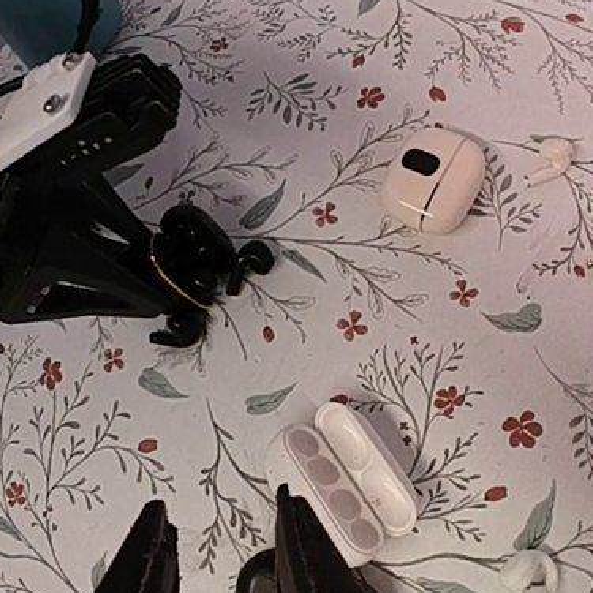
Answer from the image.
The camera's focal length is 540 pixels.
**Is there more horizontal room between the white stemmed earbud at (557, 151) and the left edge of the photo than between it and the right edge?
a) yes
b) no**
a

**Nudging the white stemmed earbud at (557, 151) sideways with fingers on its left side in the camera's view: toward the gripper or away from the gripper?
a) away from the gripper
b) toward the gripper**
a

